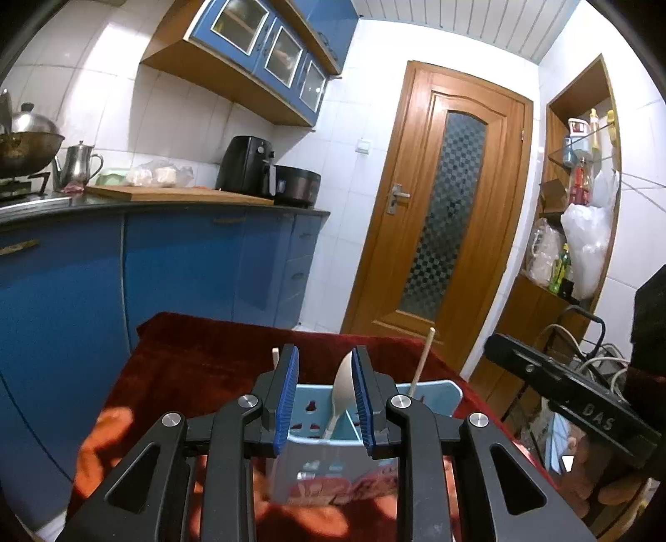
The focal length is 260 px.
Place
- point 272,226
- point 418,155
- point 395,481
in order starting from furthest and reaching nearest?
point 418,155 → point 272,226 → point 395,481

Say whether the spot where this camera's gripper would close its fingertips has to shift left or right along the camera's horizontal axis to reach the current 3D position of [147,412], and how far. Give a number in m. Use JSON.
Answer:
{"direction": "left", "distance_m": 0.204}

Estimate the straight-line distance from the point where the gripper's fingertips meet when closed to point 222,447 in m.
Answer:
0.080

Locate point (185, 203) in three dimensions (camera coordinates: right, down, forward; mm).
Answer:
(-346, -201, 538)

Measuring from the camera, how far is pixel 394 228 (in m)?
1.416

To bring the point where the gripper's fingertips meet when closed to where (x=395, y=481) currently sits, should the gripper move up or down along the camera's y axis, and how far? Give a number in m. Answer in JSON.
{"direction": "down", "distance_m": 0.151}

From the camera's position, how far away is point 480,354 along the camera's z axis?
4.427ft

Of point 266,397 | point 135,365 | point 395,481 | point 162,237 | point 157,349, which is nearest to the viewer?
point 266,397

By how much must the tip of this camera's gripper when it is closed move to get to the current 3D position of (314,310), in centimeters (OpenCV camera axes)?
(-8.4, 13.2, 157.6)

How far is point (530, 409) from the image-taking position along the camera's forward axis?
46.5 centimetres

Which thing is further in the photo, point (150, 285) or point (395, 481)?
point (150, 285)

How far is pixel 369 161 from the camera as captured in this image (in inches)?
54.23

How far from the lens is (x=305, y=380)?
1.168 feet

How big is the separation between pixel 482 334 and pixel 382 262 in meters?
0.781

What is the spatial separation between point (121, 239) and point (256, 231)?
1.789 ft

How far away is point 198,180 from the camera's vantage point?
1.100 metres

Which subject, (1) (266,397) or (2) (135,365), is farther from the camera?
(2) (135,365)

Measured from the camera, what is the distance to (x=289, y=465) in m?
0.153

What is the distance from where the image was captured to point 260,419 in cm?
7.3

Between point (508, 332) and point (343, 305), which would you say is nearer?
point (508, 332)

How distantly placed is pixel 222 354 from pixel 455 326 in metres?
1.433

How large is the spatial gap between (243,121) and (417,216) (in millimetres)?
1146

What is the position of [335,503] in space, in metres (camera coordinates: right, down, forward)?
(0.008, 0.207, 0.180)

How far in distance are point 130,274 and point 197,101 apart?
93.4cm

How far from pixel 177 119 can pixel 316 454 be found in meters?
1.260

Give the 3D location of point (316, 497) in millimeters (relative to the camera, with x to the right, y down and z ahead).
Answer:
(-10, 186, 170)

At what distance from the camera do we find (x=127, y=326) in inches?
19.04
